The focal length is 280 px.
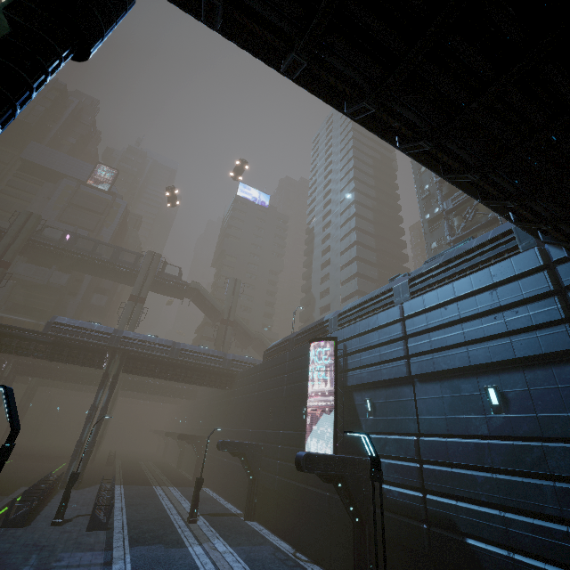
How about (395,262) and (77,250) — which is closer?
(77,250)

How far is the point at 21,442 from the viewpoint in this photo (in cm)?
6112

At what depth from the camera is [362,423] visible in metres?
14.6

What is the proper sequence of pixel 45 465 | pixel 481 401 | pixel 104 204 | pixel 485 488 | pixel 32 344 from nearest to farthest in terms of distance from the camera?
pixel 485 488 → pixel 481 401 → pixel 32 344 → pixel 45 465 → pixel 104 204

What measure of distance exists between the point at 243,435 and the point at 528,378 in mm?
24149

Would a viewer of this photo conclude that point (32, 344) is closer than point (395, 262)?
Yes

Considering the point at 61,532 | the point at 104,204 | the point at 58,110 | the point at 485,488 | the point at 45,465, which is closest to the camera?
the point at 485,488

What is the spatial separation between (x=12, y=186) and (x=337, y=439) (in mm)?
75510

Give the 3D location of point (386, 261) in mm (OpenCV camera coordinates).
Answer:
(16825, -3928, 47438)

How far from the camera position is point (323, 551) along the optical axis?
14336 millimetres

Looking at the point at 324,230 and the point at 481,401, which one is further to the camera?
the point at 324,230

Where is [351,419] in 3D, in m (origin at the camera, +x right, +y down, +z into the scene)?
(3.58, 7.24, 15.39)

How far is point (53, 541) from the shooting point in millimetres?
13828

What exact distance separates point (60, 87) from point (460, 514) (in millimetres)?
110176

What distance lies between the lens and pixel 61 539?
46.7 ft

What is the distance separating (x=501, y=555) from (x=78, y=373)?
5147cm

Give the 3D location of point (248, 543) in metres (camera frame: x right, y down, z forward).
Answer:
(-2.11, 14.74, 16.23)

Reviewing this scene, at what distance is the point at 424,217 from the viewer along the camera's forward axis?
1348 inches

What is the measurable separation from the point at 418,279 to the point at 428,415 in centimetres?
635

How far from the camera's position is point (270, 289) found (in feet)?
236

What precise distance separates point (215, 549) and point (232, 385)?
19247mm

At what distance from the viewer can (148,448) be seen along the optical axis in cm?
7488

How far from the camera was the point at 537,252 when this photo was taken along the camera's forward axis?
381 inches
